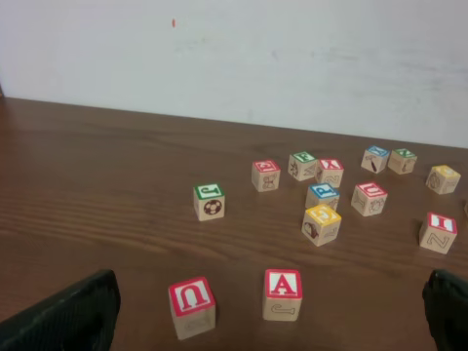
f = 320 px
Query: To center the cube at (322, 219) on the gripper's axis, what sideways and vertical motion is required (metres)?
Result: 0.057 m right; 0.121 m down
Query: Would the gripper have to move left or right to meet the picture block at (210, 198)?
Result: Left
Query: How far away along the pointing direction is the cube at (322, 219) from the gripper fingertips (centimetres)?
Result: Approx. 21.6 cm
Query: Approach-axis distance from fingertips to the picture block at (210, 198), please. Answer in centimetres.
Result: Approx. 23.8 cm
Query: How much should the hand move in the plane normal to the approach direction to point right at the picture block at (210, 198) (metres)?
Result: 0.067 m left; 0.107 m down
